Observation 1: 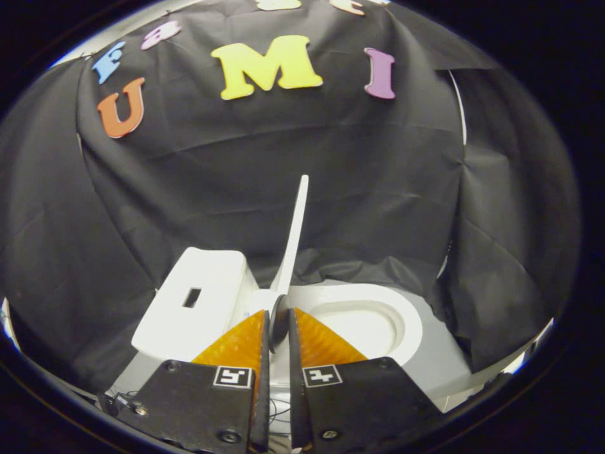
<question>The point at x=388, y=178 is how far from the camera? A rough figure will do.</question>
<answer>907 mm</answer>
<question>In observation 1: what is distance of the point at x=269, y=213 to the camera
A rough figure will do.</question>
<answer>1027 mm</answer>
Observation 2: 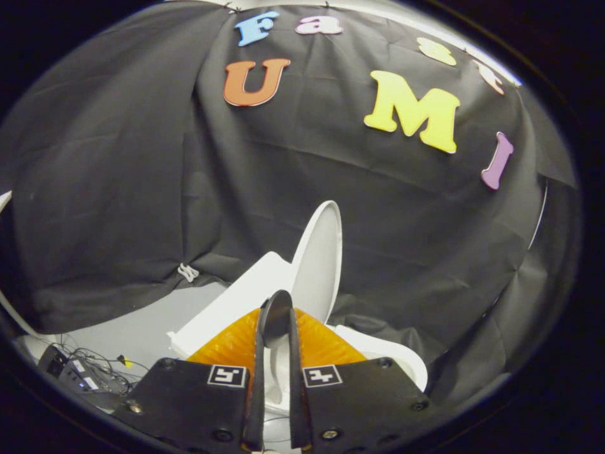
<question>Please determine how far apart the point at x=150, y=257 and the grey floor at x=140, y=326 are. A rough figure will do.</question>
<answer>530 mm</answer>
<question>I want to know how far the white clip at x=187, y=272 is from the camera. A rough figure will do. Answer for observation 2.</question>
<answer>1311 mm</answer>
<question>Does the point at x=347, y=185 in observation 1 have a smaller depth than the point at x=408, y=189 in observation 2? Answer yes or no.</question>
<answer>No</answer>
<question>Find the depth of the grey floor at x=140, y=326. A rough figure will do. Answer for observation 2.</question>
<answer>755 mm</answer>
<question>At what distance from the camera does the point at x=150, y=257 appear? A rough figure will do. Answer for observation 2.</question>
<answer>1048 mm</answer>
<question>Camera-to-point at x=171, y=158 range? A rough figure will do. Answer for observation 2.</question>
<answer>880 mm</answer>
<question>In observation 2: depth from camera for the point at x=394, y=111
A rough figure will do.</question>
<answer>643 mm</answer>
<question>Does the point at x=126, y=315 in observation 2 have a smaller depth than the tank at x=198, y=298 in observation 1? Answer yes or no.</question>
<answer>No</answer>
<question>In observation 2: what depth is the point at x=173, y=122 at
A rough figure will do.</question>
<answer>766 mm</answer>
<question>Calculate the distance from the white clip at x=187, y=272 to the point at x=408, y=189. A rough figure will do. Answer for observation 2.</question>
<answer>1514 mm</answer>
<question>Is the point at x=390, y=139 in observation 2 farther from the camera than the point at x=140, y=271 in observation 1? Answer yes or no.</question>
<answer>No</answer>
